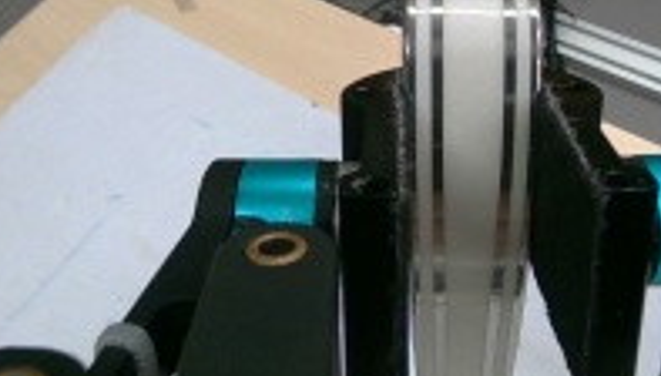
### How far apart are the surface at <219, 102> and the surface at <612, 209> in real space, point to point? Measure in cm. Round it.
roughly 41cm

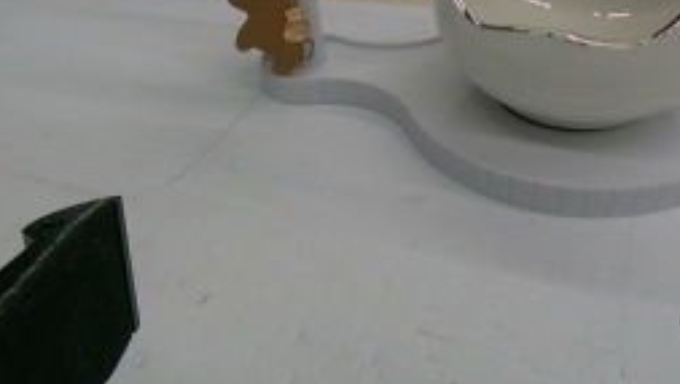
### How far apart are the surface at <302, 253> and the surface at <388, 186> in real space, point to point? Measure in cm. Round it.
roughly 5cm

